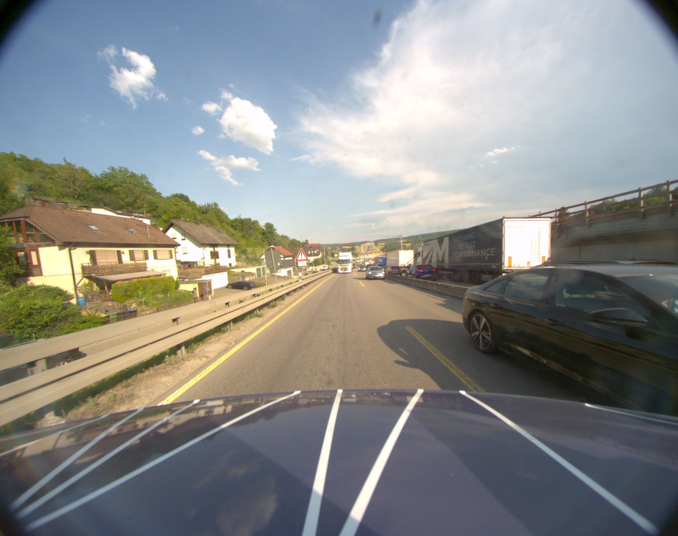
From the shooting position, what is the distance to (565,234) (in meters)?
16.9

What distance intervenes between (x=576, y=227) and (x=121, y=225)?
44437 millimetres

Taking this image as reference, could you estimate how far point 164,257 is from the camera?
31.4m

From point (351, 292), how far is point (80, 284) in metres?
26.0

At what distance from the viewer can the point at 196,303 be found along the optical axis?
26.9 m

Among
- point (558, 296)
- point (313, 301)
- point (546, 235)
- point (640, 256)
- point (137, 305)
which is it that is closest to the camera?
point (558, 296)

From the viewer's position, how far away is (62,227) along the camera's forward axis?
22.4 meters

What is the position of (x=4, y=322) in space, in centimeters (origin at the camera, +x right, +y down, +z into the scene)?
(-1916, 293, 1359)

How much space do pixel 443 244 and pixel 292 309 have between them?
54.0 feet

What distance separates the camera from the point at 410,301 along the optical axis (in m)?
10.4

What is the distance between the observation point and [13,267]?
18.6m

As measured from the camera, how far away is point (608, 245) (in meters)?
15.3

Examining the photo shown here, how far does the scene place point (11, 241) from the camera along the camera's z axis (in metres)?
18.1

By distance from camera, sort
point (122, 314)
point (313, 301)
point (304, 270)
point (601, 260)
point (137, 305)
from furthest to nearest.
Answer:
point (304, 270), point (137, 305), point (122, 314), point (601, 260), point (313, 301)

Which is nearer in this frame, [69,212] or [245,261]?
[69,212]

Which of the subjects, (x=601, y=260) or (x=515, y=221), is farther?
(x=601, y=260)

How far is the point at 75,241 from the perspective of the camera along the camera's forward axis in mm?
21580

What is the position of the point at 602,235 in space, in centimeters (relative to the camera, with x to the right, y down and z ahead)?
(1620, -214, 1475)

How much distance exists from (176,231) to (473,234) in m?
53.0

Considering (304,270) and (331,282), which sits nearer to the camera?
(331,282)

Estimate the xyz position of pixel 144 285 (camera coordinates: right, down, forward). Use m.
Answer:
(-20.06, 1.52, 24.41)

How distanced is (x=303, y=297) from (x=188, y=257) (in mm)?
45319

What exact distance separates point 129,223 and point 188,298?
42.6 feet
